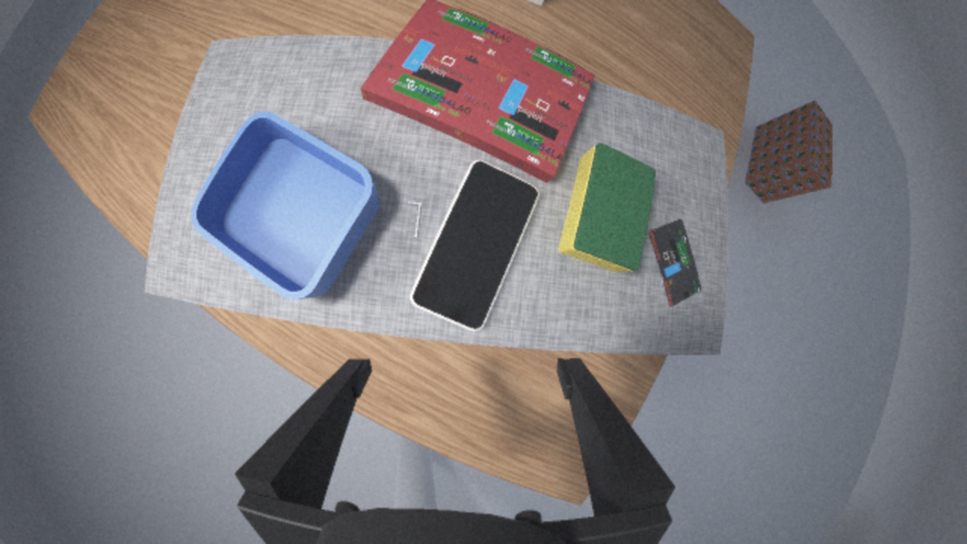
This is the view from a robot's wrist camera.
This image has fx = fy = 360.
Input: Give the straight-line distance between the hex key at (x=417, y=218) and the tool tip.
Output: About 0.193 m.
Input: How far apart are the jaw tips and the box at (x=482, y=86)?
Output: About 0.263 m.
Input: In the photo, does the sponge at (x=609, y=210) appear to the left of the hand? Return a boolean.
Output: False
